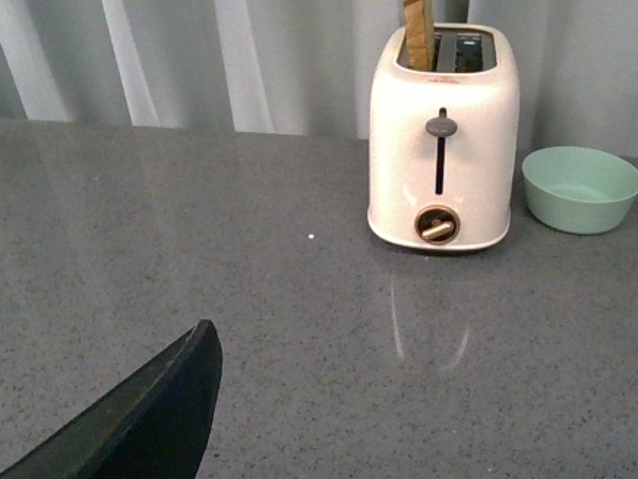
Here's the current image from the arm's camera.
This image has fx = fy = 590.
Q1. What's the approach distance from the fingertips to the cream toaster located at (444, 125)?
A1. 34.8 cm

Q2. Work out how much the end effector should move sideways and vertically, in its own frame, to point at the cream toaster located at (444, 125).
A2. 2.9 cm to the right and 9.0 cm down

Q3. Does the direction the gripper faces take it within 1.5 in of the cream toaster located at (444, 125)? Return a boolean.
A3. false

